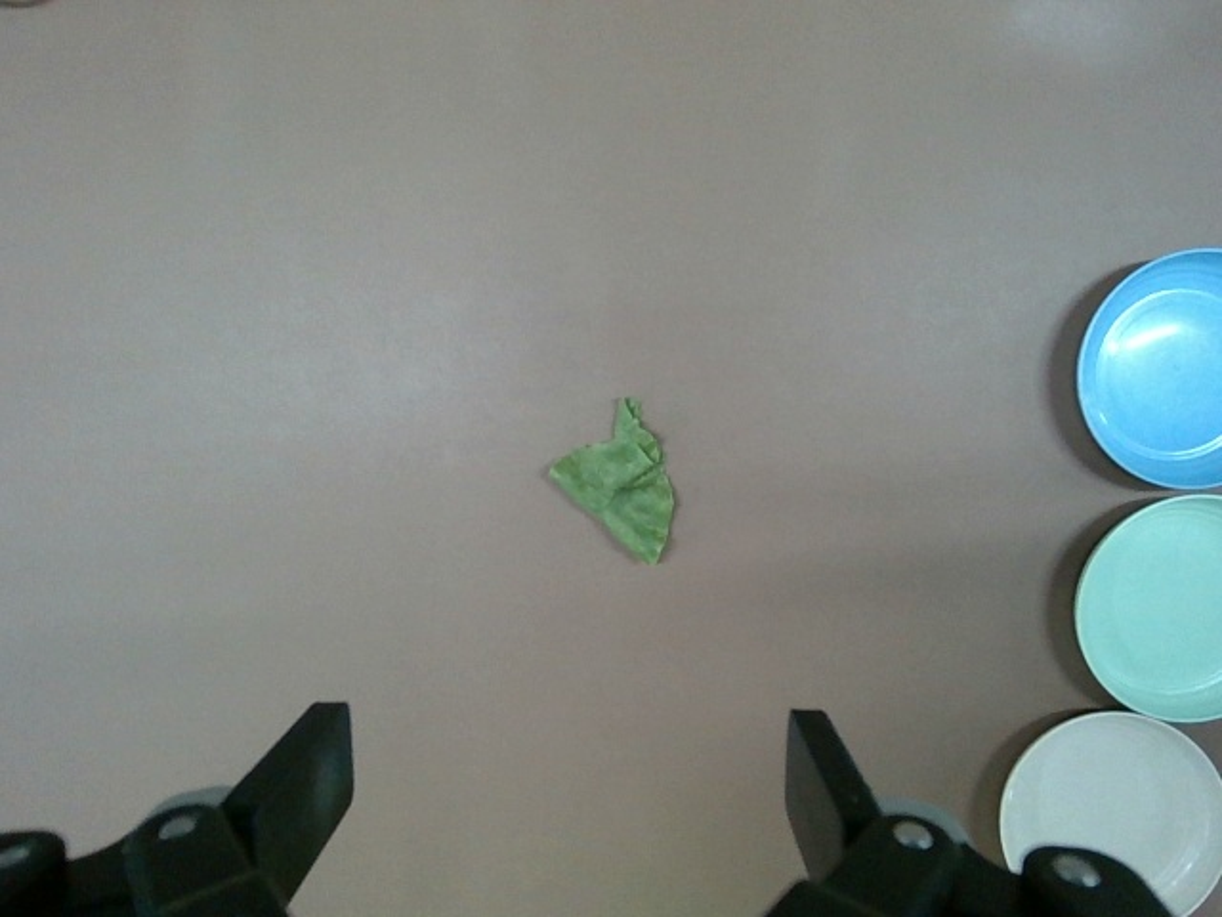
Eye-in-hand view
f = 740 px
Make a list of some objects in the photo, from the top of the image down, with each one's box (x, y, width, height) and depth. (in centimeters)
blue bowl: [1077, 248, 145, 241], 62.6 cm
green cloth: [550, 397, 124, 167], 63.5 cm
mint green bowl: [1075, 495, 147, 227], 63.9 cm
white bowl: [1001, 713, 221, 204], 64.8 cm

